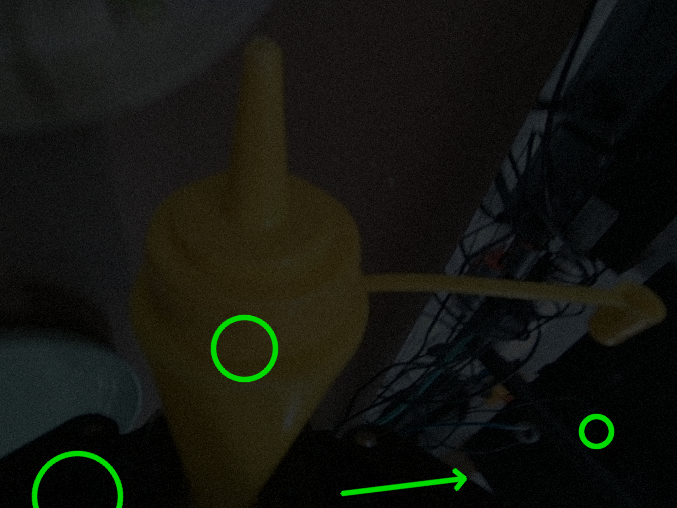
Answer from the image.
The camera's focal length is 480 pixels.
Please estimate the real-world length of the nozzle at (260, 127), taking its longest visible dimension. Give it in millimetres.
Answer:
Around 34 millimetres
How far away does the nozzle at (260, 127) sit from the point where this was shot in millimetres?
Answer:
Around 82 millimetres
